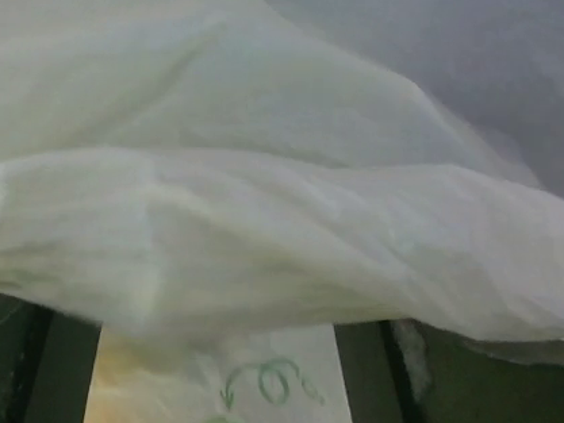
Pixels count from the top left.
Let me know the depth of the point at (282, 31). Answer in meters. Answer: 0.204
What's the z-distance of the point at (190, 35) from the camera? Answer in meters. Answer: 0.201
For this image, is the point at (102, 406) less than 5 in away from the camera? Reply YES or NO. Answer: NO
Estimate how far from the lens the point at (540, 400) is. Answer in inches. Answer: 2.2
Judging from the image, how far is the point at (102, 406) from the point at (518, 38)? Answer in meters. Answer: 0.210
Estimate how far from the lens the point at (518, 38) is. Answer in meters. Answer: 0.202
